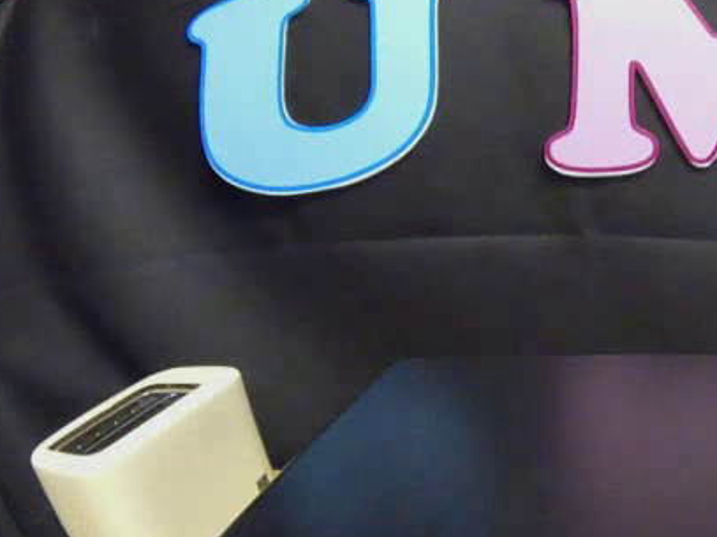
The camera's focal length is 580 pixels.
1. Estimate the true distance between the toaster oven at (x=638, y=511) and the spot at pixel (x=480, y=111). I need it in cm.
Estimated: 51.2 cm.
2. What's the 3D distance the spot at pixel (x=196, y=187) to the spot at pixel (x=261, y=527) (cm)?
It comes to 55.5 cm.
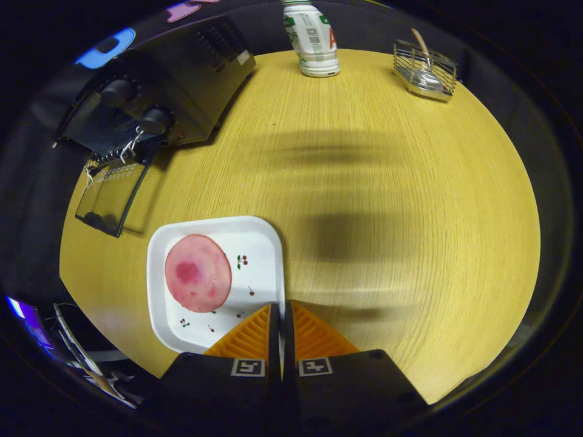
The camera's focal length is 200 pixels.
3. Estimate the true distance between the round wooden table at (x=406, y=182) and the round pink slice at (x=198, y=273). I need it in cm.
Estimated: 22.7 cm.
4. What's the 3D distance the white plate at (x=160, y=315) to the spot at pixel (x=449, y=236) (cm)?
It comes to 32.2 cm.
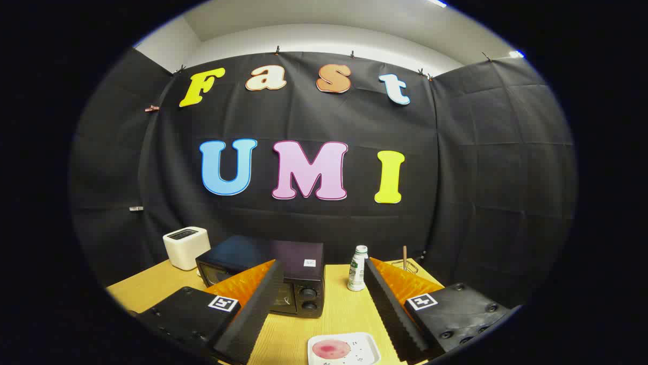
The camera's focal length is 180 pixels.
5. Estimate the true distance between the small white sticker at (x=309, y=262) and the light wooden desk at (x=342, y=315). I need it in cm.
Estimated: 22.6 cm.
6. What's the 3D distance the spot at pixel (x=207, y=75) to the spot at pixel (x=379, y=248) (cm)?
It comes to 165.5 cm.
